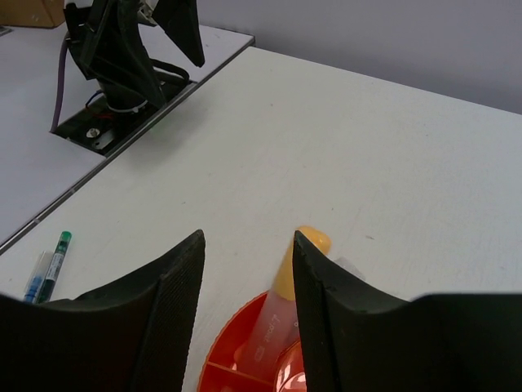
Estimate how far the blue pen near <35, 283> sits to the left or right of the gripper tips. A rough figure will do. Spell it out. left by nine inches
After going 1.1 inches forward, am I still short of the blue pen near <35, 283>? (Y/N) Y
